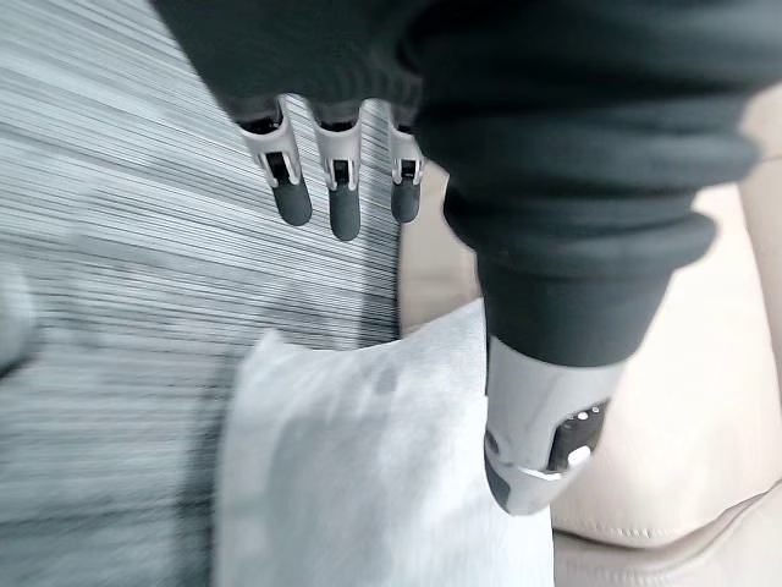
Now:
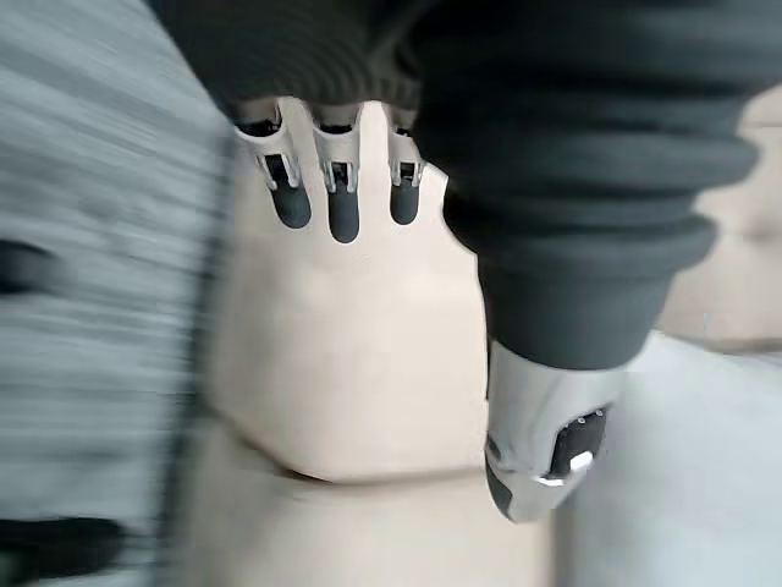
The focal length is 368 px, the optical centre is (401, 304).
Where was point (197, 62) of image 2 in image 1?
on the gripper
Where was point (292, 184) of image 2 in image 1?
on the gripper
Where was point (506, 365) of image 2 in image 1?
on the gripper
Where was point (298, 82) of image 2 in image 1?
on the gripper
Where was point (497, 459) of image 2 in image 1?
on the gripper
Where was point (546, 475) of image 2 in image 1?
on the gripper
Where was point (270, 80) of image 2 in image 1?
on the gripper
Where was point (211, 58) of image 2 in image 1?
on the gripper
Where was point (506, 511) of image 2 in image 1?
on the gripper
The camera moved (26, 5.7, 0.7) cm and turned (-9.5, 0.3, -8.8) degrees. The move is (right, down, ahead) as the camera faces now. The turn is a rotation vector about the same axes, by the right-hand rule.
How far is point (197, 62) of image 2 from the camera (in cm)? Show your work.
Same point in image 1: it moves with the camera, so can't triangulate
Depth ~ 6.9 cm
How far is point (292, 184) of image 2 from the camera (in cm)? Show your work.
Same point in image 1: it moves with the camera, so can't triangulate
Depth ~ 14.8 cm
